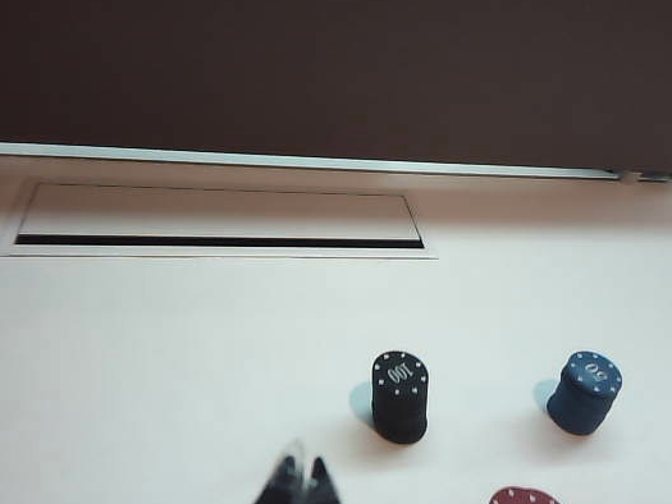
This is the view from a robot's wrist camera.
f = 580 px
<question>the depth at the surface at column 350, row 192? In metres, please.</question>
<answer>Roughly 0.650 metres.</answer>
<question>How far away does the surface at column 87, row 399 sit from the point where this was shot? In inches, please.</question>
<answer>Roughly 16.2 inches.</answer>
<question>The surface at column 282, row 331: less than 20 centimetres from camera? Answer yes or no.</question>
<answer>No.</answer>
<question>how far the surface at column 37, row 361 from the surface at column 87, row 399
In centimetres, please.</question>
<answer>Roughly 5.3 centimetres.</answer>
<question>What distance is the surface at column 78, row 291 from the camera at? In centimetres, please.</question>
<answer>Roughly 48.8 centimetres.</answer>
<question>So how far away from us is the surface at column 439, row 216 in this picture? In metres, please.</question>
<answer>Roughly 0.637 metres.</answer>
